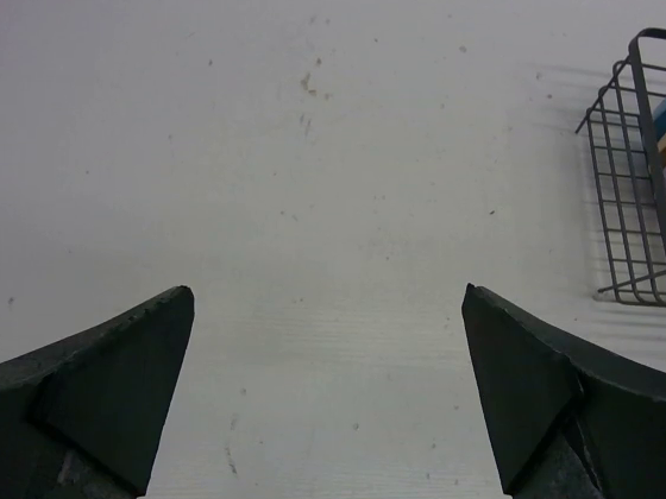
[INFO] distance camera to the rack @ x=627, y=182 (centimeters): 47.1
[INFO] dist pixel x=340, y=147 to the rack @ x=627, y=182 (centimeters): 30.3
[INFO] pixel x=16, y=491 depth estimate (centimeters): 7.2
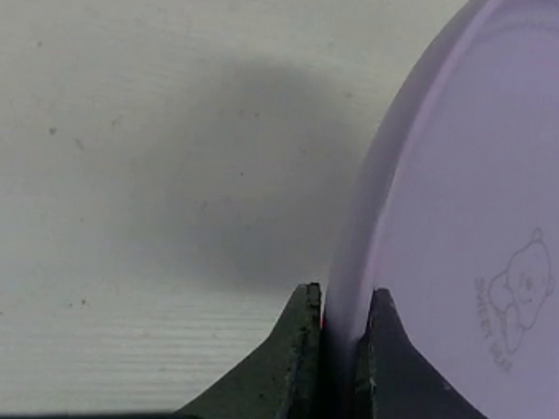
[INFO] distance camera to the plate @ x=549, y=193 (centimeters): 19.7
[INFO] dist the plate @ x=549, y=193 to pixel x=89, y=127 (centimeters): 21.1
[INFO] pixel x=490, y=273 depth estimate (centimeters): 18.6
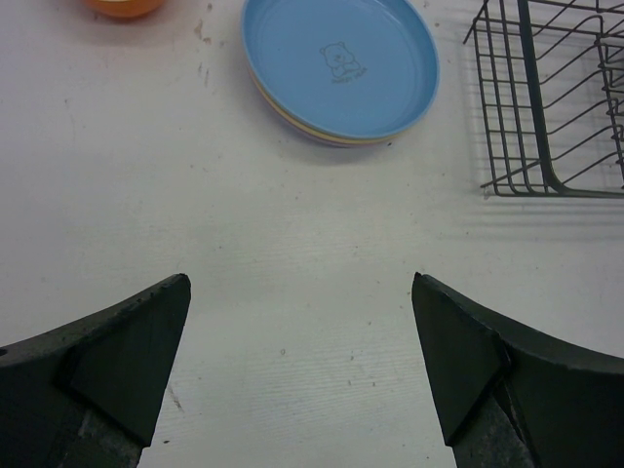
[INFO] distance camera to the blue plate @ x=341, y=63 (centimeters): 37.9
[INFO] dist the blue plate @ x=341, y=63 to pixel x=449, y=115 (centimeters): 13.5
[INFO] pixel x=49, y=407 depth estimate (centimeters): 7.2
